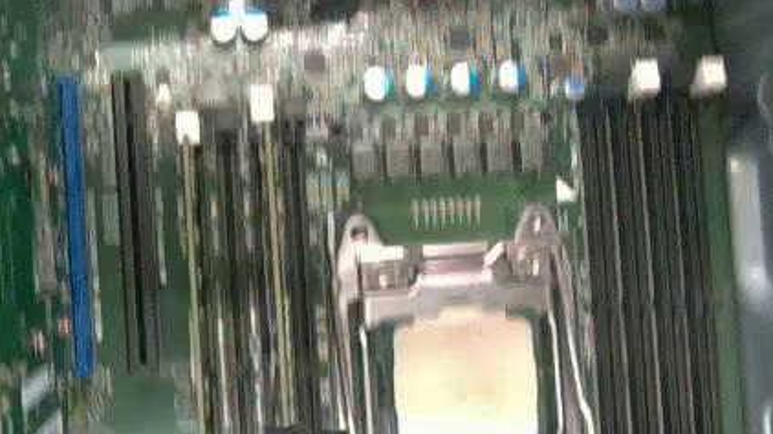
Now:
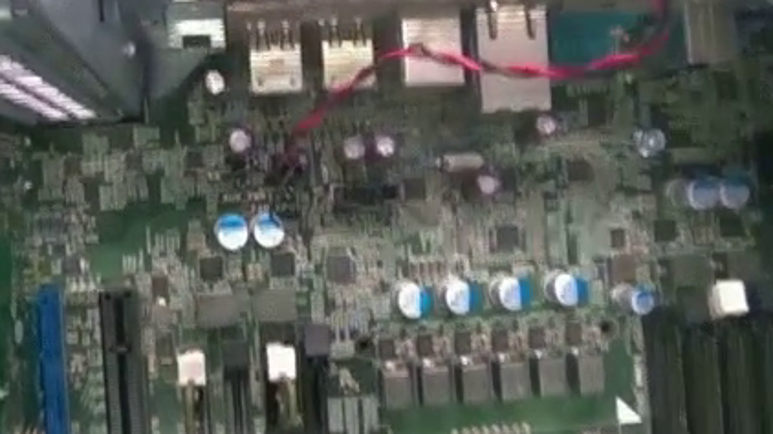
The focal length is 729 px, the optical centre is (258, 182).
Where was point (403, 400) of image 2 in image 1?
[370, 174]
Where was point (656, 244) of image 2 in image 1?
[589, 48]
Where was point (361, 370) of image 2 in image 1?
[335, 150]
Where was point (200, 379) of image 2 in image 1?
[195, 139]
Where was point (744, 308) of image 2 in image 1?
[658, 86]
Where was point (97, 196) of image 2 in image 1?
[110, 2]
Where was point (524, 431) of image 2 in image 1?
[475, 204]
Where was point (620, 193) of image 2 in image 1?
[557, 2]
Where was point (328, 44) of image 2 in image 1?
out of view
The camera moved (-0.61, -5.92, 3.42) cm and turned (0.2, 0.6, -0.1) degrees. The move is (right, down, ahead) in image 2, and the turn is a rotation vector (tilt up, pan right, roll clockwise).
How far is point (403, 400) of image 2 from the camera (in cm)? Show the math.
In image 1: (370, 174)
Lens distortion: small
With the camera's turn undone = (370, 174) rotated by (-0.2, -0.6, 0.1) degrees = (362, 177)
Shift in y = 177 − 400 = -223 px
Pixels from centre = 177 − 182 = -5 px
Depth = (focal length × move down − pixels from centre × move ahead) ÷ shift = (729 × (-5.92) − (-5) × 3.42) ÷ (-223) = (-4315.68 − (-17.1)) ÷ (-223) = -4298.58 ÷ (-223) = 19.3 cm
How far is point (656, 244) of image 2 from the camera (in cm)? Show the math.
In image 1: (589, 48)
Lens distortion: small
With the camera's turn undone = (589, 48) rotated by (-0.2, -0.6, 0.1) degrees = (580, 52)
Shift in y = 52 − 244 = -192 px
Pixels from centre = 52 − 182 = -130 px
Depth = (focal length × move down − pixels from centre × move ahead) ÷ shift = (729 × (-5.92) − (-130) × 3.42) ÷ (-192) = (-4315.68 − (-444.6)) ÷ (-192) = -3871.08 ÷ (-192) = 20.2 cm
